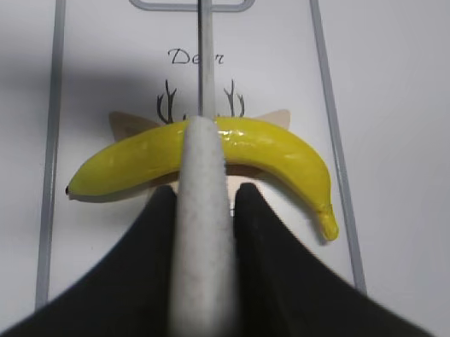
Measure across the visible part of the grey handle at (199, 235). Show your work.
Real size ≈ 1.4 cm
Edges: (175, 235), (232, 235)
Apparent size = 232 - 175 = 57 px
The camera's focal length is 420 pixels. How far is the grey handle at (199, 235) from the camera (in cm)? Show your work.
Distance from the camera = focal length * real size / apparent size = 420 * 1.4 / 57 = 10.3 cm
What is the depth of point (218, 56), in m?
0.334
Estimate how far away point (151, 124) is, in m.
0.313
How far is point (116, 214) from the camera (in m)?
0.290
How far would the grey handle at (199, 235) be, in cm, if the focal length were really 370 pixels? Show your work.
Distance from the camera = focal length * real size / apparent size = 370 * 1.4 / 57 = 9.1 cm
